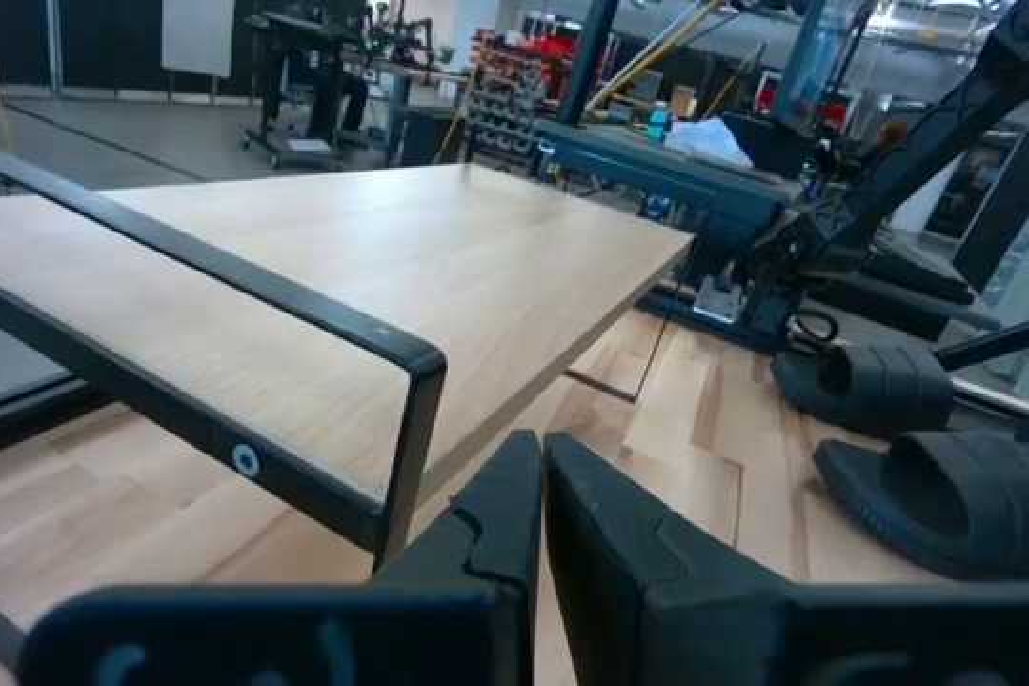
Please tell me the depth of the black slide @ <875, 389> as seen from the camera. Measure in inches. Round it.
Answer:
It's roughly 21 inches from the lens.
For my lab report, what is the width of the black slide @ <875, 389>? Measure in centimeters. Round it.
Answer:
I'd put it at 8 centimeters.
